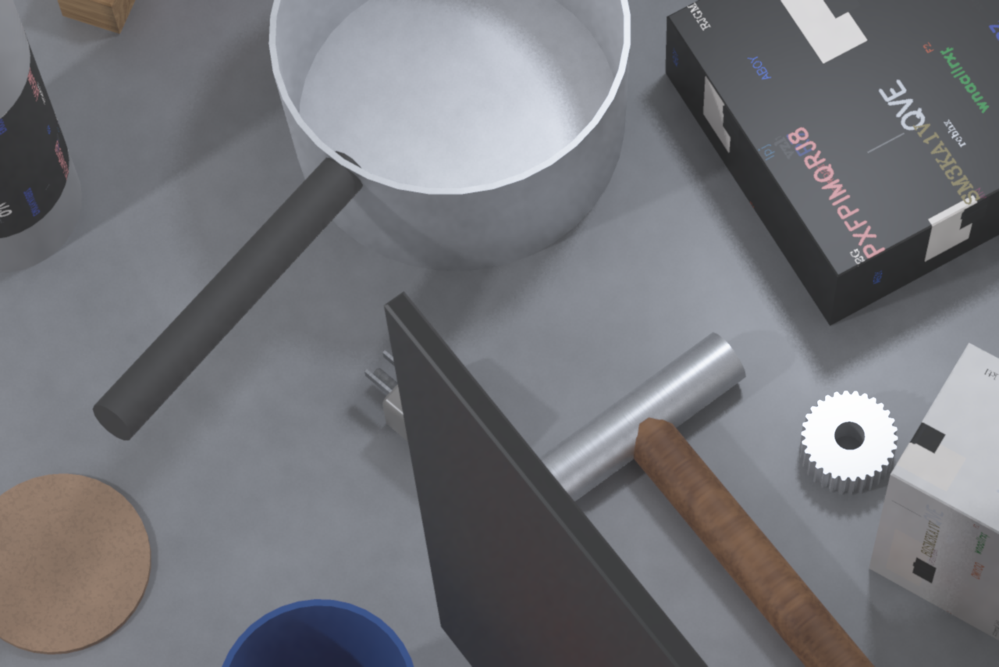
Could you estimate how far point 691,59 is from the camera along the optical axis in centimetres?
154.3

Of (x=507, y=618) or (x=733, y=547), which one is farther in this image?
(x=733, y=547)

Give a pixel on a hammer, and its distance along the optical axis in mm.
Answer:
(702,494), 1492 mm

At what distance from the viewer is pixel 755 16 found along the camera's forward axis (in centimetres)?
154.4

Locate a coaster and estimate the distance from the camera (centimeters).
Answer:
(69,563), 151.2 centimeters

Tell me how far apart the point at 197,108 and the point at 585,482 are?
0.282 m

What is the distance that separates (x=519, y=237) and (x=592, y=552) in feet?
1.860

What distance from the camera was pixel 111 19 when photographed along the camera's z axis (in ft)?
5.275

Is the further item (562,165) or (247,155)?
(247,155)

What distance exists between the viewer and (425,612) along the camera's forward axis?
150.1 centimetres

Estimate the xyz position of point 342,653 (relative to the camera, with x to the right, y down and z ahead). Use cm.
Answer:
(-7.1, 14.4, 144.7)

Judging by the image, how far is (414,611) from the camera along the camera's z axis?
1502 millimetres

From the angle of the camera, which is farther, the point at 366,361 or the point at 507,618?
the point at 366,361

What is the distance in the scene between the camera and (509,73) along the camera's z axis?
160.1 cm

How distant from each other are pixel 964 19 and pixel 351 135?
304mm

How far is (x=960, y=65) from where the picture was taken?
1531 mm

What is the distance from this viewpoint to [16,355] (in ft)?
5.111

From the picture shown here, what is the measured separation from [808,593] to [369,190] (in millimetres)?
275

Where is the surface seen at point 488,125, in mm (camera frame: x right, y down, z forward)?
(-5, -103, 1591)
